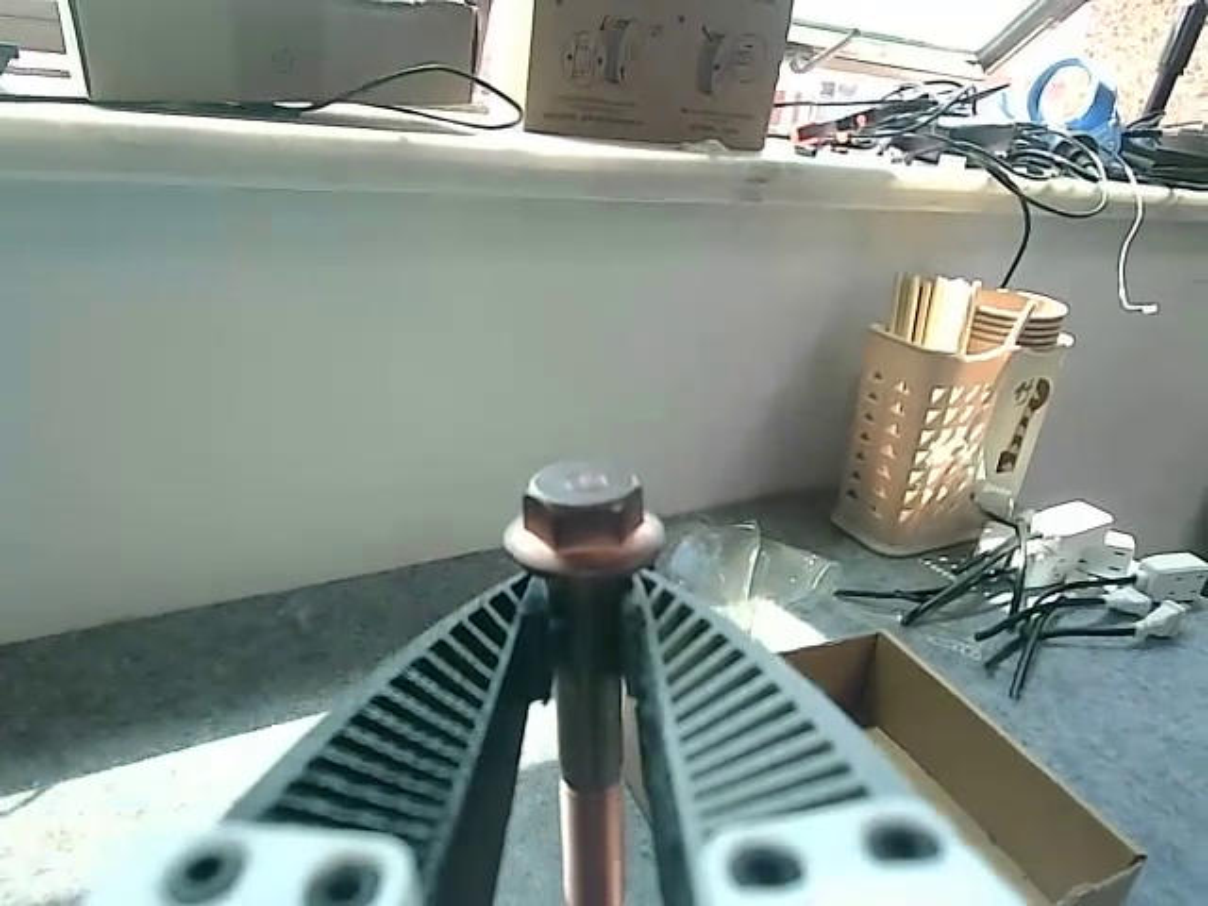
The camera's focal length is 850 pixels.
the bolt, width 0.6 inches
